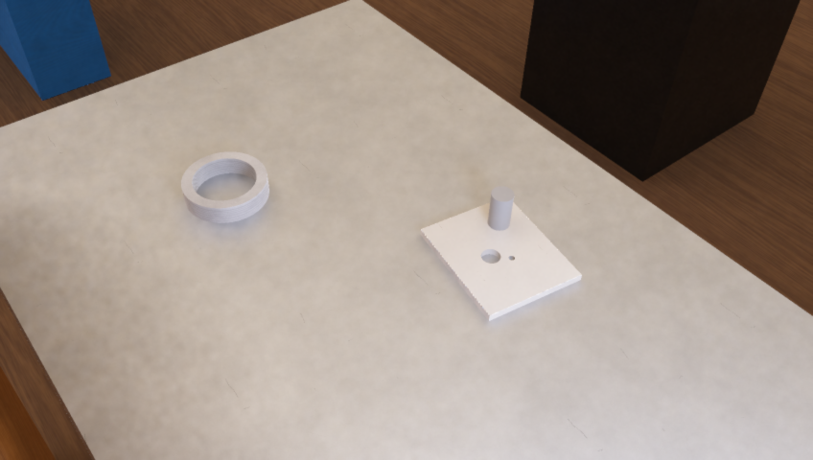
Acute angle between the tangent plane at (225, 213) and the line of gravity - 1 deg
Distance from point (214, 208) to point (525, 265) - 35.9 centimeters
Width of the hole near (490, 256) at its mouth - 2.2 centimeters
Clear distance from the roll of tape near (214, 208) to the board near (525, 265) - 19.1 centimeters
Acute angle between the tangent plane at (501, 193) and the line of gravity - 90 deg
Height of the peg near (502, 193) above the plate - 4.6 centimeters
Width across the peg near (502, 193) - 2.6 centimeters
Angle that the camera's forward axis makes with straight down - 45 deg
